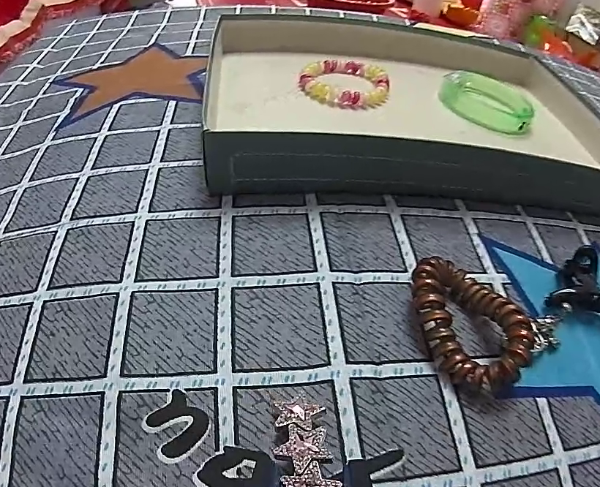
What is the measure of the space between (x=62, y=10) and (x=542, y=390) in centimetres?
178.1

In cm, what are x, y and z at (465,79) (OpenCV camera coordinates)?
(13.1, -14.2, 33.9)

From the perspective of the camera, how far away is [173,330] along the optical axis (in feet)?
0.516

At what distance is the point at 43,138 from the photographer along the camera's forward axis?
25.6cm

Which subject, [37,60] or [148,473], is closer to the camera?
[148,473]

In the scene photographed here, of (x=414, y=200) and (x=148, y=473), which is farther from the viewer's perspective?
(x=414, y=200)

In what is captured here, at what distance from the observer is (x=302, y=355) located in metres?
0.153

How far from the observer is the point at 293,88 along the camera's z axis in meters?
0.301

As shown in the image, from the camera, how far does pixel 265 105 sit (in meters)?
0.279

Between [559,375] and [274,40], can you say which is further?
[274,40]

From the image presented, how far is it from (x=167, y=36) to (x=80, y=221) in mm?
278

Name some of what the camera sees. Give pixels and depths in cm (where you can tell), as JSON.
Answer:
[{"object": "star hair clip", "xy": [305, 469], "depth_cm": 12.0}, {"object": "bead bracelet", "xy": [344, 85]}, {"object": "brown coil tie", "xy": [468, 327]}, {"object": "tray", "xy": [424, 184], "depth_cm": 22.0}, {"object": "green bangle", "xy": [486, 104]}, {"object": "worktop", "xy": [15, 312], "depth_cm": 15.8}]

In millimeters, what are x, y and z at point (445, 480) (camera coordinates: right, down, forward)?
(47, 73, 122)

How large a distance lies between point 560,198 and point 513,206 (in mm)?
33

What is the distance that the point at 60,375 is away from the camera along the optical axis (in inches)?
5.49

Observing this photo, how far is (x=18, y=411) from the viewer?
12.8 cm

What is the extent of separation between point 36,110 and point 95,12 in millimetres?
1919

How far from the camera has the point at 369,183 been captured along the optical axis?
0.217 m
